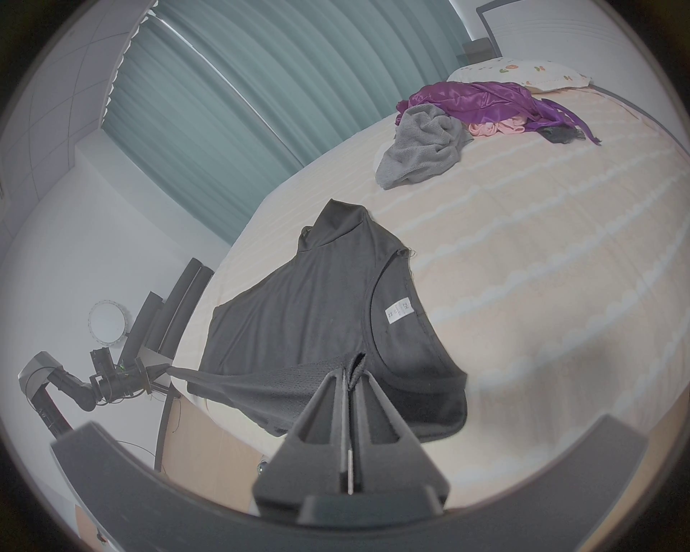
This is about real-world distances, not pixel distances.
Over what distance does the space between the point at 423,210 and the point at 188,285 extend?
8.211 feet

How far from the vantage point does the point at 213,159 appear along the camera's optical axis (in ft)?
4.756

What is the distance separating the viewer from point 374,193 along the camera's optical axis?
1.292ft

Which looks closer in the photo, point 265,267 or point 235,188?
point 265,267

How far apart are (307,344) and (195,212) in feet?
8.941

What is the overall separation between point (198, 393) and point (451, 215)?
65.6cm

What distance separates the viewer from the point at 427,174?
30.6 centimetres

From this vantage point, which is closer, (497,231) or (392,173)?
(497,231)

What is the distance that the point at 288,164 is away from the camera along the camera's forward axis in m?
1.529

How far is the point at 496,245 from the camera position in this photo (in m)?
0.177

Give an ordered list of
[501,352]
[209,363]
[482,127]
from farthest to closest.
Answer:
[209,363]
[482,127]
[501,352]

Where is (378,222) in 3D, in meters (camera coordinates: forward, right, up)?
(0.327, 0.061, 0.097)

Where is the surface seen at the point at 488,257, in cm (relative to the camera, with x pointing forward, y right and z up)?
(17.8, 16.3, 2.1)

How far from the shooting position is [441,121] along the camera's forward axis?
0.856 ft

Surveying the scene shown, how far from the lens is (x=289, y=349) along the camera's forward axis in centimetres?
26.9

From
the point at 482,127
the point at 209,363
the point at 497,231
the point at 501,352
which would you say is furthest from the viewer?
the point at 209,363

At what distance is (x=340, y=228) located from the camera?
373mm

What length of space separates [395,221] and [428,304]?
16.4 centimetres

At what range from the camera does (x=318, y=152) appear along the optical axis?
55.57 inches

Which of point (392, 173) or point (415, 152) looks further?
point (392, 173)

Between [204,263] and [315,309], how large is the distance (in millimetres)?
2524

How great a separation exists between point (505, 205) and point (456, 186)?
9.4cm

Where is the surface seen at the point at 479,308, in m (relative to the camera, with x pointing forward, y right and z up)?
(0.159, 0.134, -0.033)
